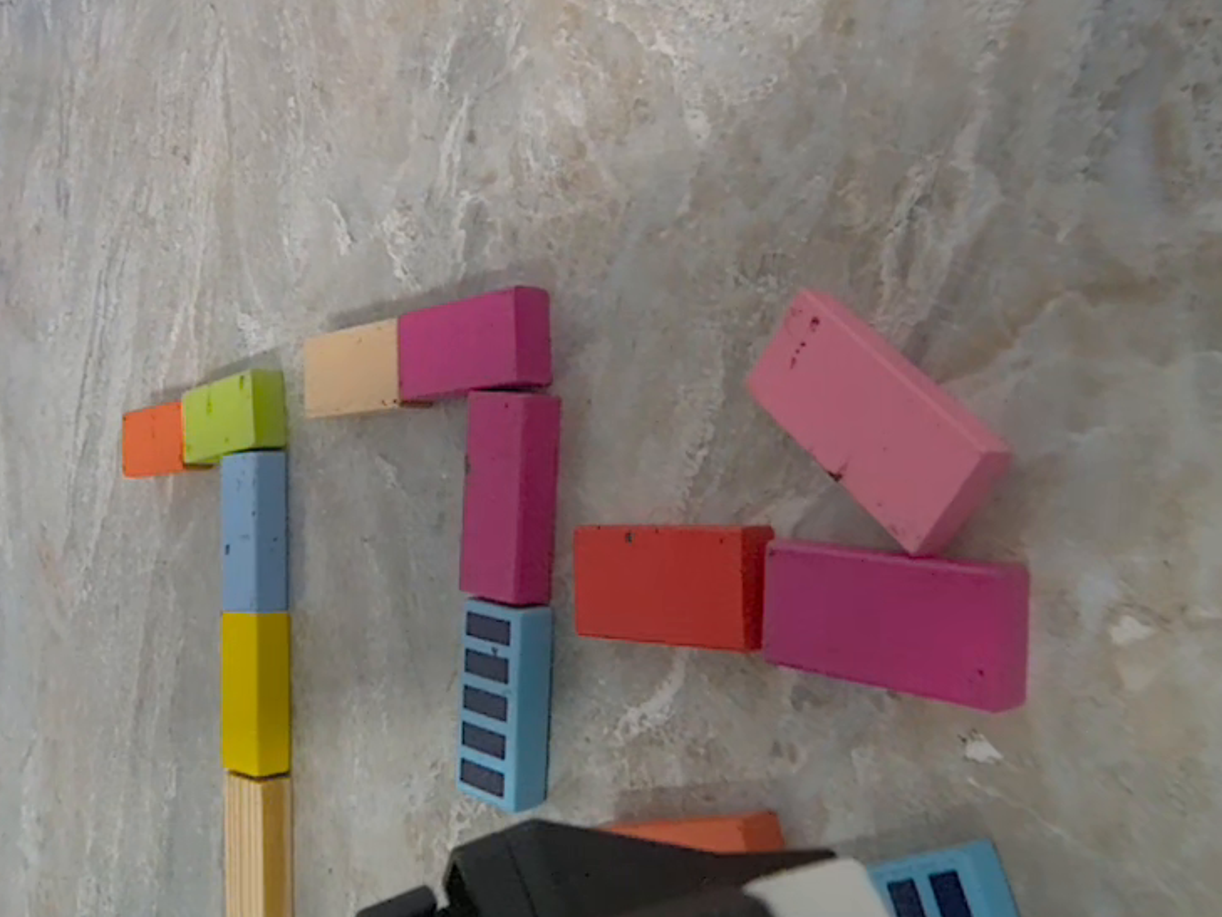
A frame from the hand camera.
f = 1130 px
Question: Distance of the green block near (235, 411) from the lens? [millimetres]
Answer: 469

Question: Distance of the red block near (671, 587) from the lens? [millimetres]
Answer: 307

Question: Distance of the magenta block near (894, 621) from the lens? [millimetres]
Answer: 261

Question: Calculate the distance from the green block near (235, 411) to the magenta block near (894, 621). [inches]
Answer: 12.0

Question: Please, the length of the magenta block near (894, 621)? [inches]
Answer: 2.5

